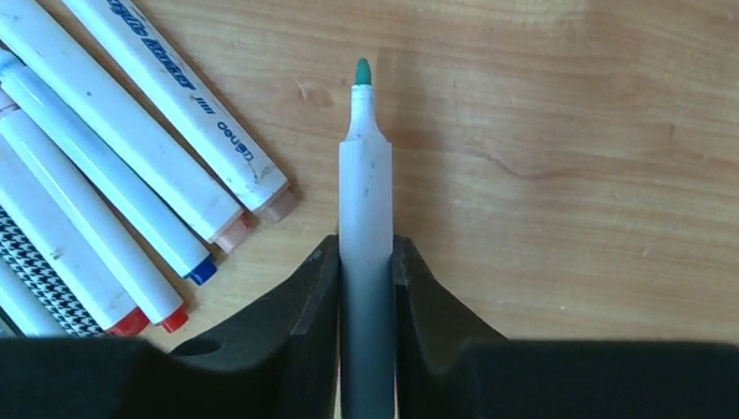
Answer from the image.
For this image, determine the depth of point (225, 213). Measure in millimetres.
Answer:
142
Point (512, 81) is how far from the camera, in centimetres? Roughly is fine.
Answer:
14
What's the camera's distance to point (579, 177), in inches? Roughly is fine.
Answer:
6
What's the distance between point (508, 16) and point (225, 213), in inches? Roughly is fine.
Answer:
4
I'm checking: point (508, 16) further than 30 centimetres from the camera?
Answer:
No.
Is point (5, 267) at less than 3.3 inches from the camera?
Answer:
No.
